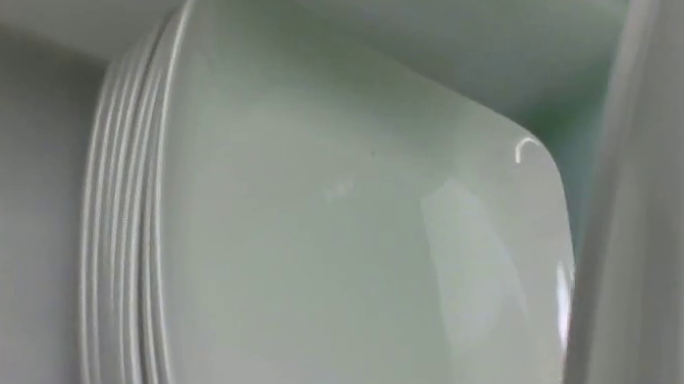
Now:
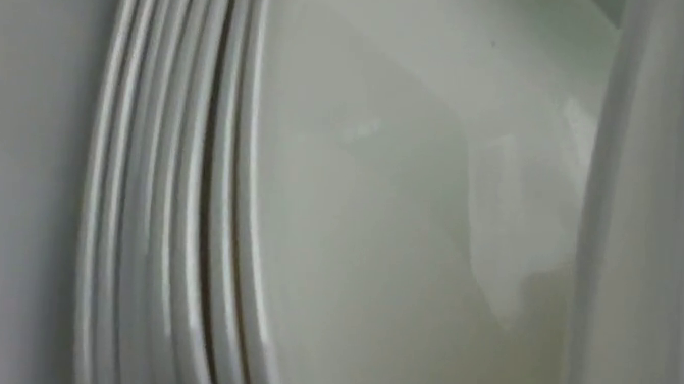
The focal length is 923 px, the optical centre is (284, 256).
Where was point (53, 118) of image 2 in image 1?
[25, 277]
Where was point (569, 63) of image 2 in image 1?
[429, 127]
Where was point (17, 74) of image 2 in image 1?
out of view
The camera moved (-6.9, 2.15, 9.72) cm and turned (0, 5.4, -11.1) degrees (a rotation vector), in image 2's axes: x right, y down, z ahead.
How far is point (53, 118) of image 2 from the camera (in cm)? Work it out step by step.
Same point in image 1: (25, 277)
Lens distortion: small
Corrected for the turn = (25, 277) rotated by (0, -5.4, 11.1) degrees = (-70, 217)
Shift in x = -70 - 53 = -123 px
Pixels from centre = -70 - 284 = -354 px
Depth = (focal length * move right - pixels from centre * move ahead) / shift = (923 * (-6.9) - (-354) * 9.72) / (-123) = (-6368.7 - (-3440.88)) / (-123) = -2927.82 / (-123) = 23.8 cm
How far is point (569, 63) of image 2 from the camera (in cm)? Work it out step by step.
Same point in image 1: (429, 127)
Lens distortion: small
Corrected for the turn = (429, 127) rotated by (0, -5.4, 11.1) degrees = (363, 150)
Shift in x = 363 - 569 = -206 px
Pixels from centre = 363 - 284 = 79 px
Depth = (focal length * move right - pixels from centre * move ahead) / shift = (923 * (-6.9) - 79 * 9.72) / (-206) = (-6368.7 - 767.88) / (-206) = -7136.58 / (-206) = 34.6 cm
